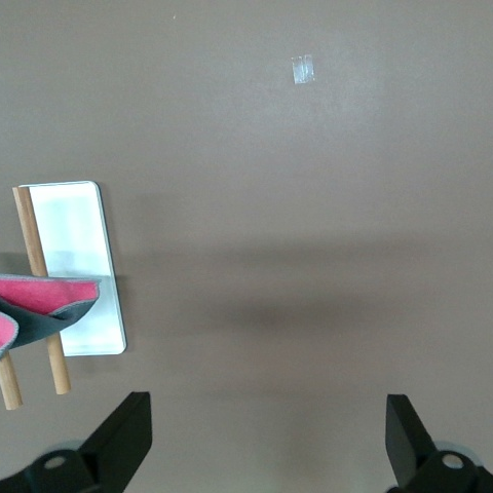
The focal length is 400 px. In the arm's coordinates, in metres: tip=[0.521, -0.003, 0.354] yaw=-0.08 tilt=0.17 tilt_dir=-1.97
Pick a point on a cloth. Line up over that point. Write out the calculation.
Cloth: pixel (10, 310)
Going straight down, the gripper lands at: (302, 228)
Offset right in the image ≈ -0.294 m
Offset up in the image ≈ -0.053 m
Image right, in the arm's axes = (cos(yaw), sin(yaw)) = (cos(-0.08), sin(-0.08)) = (0.997, -0.080)
Image up, in the arm's axes = (-sin(yaw), cos(yaw)) = (0.080, 0.997)
Move = offset right * image right + offset up * image up = -0.294 * (0.997, -0.080) + (-0.053) * (0.080, 0.997) = (-0.297, -0.029) m
Goal = tip + move = (0.521, -0.003) + (-0.297, -0.029) = (0.224, -0.032) m
Distance to move = sqrt((-0.297)^2 + (-0.029)^2) = 0.298 m
Lined up already (within 0.02 m)? 0.298 >= 0.02, so no
